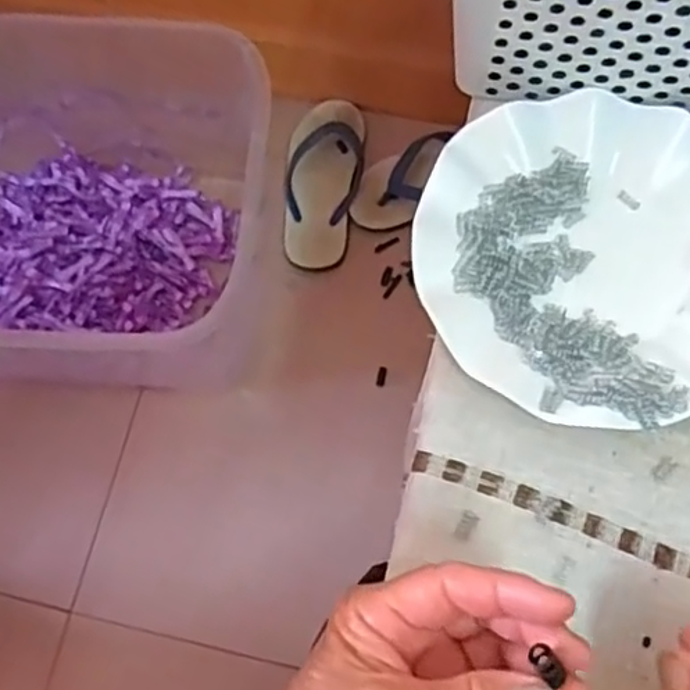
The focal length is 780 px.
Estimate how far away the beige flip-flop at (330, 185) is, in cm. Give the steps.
Endpoints: (335, 99), (310, 271)
Actual span ≈ 22.1 cm
Apparent span = √((335 − 310)² + (271 − 99)²) = 174 px
Distance from the camera = focal length × actual span ÷ apparent span = 780 × 22.1 ÷ 174 = 99.1 cm
